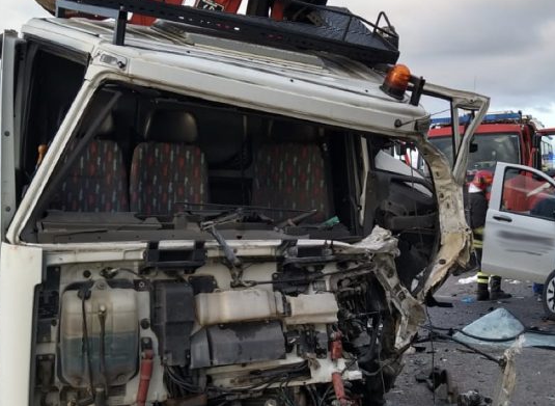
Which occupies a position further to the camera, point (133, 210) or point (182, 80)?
point (133, 210)

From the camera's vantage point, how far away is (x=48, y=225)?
352 cm

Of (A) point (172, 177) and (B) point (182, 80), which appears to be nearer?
(B) point (182, 80)

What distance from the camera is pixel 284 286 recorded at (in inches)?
147

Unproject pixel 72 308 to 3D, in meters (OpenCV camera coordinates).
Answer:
(-0.84, 0.43, 3.30)

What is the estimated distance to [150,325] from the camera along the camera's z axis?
136 inches

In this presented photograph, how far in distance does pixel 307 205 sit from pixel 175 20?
51.9 inches

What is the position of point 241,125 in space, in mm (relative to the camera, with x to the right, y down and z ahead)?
(-211, -450, 4669)

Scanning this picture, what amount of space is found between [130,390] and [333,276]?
3.67 ft

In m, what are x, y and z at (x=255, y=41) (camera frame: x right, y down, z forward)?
(-0.12, -0.92, 4.59)

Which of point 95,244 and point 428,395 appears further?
point 428,395

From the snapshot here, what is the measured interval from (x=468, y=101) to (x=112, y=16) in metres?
2.10

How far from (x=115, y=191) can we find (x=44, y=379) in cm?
116

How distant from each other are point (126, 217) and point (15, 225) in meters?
0.62

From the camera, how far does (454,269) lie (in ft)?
15.6

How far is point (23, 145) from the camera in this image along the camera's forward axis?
12.8 ft

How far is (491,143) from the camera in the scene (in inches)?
633

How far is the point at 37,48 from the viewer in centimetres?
397

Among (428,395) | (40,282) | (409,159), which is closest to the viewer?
(40,282)

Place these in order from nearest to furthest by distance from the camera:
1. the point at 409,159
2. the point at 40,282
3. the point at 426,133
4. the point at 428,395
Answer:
the point at 40,282 → the point at 426,133 → the point at 409,159 → the point at 428,395

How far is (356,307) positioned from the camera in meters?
4.33

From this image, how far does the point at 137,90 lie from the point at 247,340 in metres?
1.22

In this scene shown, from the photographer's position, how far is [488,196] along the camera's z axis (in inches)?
442
